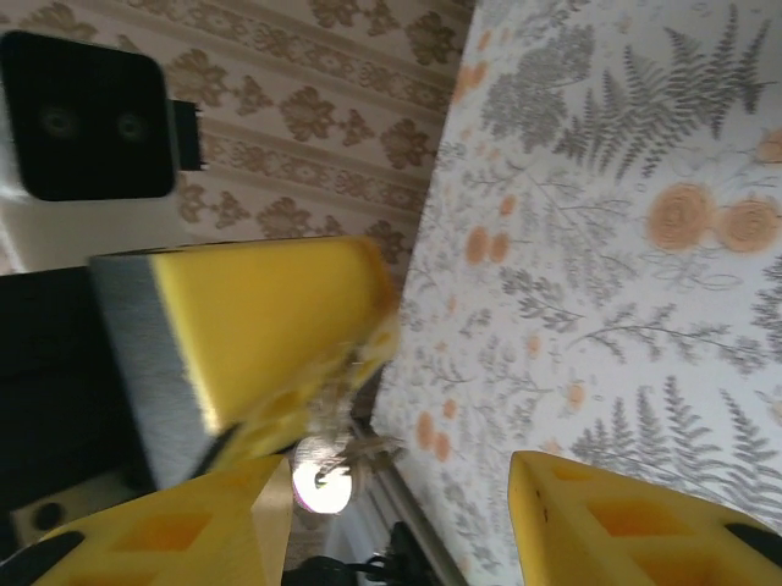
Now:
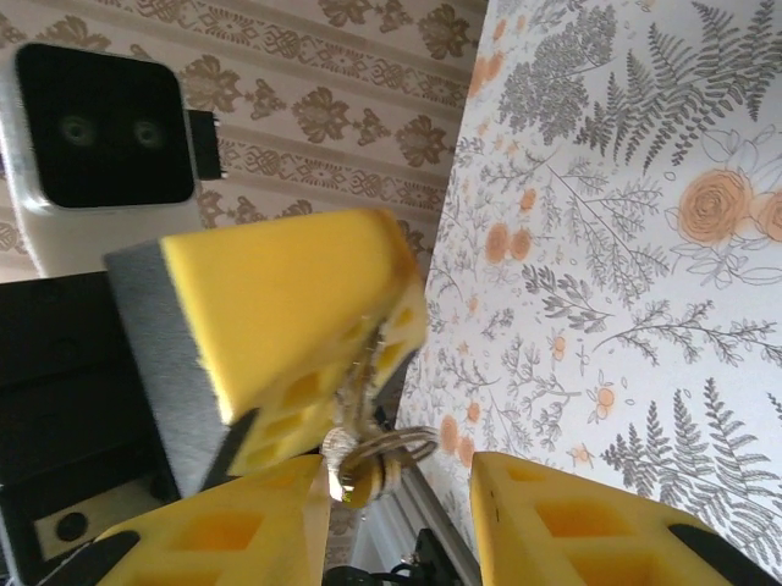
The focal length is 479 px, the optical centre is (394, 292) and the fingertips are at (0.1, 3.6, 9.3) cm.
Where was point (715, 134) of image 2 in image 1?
[681, 151]
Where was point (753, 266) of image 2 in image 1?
[712, 273]
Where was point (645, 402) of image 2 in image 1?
[612, 398]
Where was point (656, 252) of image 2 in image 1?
[626, 258]
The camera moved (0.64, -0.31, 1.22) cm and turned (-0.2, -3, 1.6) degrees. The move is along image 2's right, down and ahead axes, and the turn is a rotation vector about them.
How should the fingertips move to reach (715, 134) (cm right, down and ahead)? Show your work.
Match in image 1: (681, 151)
Lens distortion: small
Corrected for the turn = (681, 151) rotated by (0.2, 3, -1.6) degrees = (712, 136)
Parallax in x = 712 - 715 = -3 px, too small to triangulate
Depth by eye ≈ 25.9 cm
Right of the camera ≈ 17.6 cm
Down from the camera ≈ -8.7 cm
From the fingertips = (right, down, depth) - fingertips = (17.6, -8.7, 25.9) - (0.1, 3.6, 9.3) = (17.5, -12.3, 16.6) cm
Between the fingers? no
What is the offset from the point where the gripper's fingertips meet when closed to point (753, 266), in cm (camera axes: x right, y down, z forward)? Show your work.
Match in image 1: (712, 273)
Lens distortion: small
Corrected for the turn = (712, 273) rotated by (0.2, 3, -1.6) degrees = (749, 261)
Parallax in y = 261 - 266 = -5 px, too small to triangulate
Depth by eye ≈ 23.1 cm
Right of the camera ≈ 17.6 cm
Down from the camera ≈ -1.3 cm
From the fingertips = (right, down, depth) - fingertips = (17.6, -1.3, 23.1) - (0.1, 3.6, 9.3) = (17.5, -4.9, 13.8) cm
Between the fingers? no
